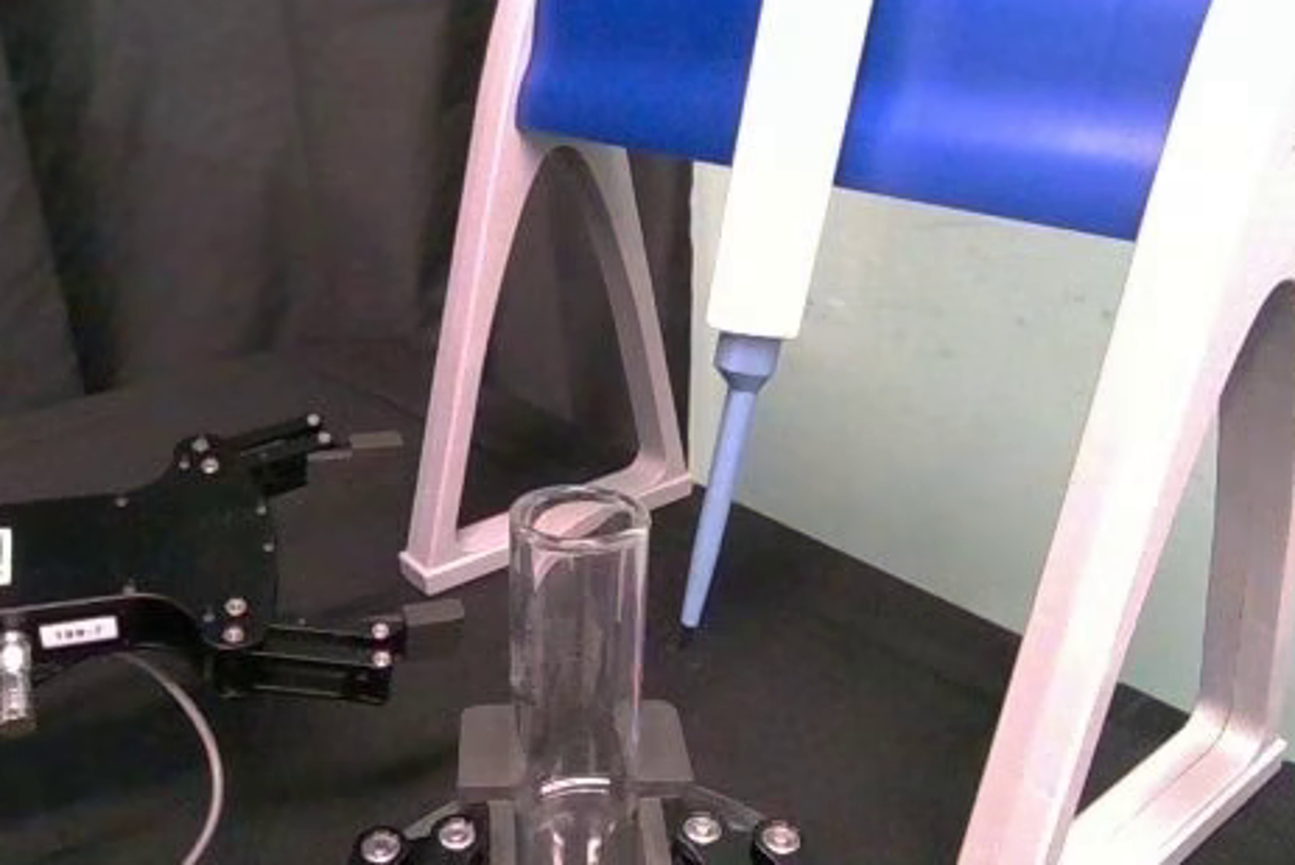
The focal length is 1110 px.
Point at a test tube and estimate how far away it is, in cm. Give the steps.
Pixel: (594, 715)
Opposite edges: (518, 725), (636, 725)
Apparent size = 636 − 518 = 118 px
Real size ≈ 1.5 cm
Depth = focal length × real size / apparent size = 1110 × 1.5 / 118 = 14.1 cm
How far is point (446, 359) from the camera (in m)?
0.51
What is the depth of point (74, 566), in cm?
31.9
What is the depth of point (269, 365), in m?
0.78
